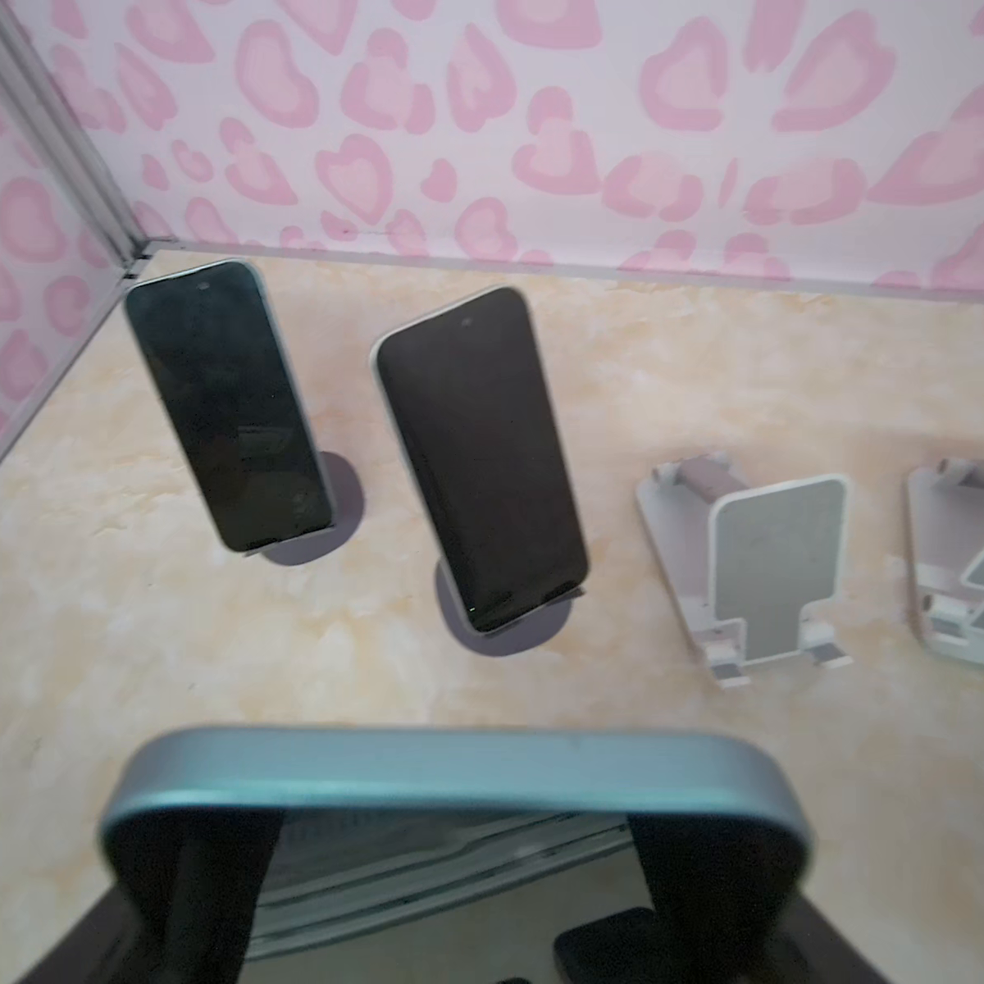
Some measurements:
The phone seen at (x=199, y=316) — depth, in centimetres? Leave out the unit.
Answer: 28.1
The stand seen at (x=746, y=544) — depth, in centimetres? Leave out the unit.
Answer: 25.8
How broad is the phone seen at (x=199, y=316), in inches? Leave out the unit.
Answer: 2.7
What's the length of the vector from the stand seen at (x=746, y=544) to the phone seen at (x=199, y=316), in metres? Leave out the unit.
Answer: 0.288
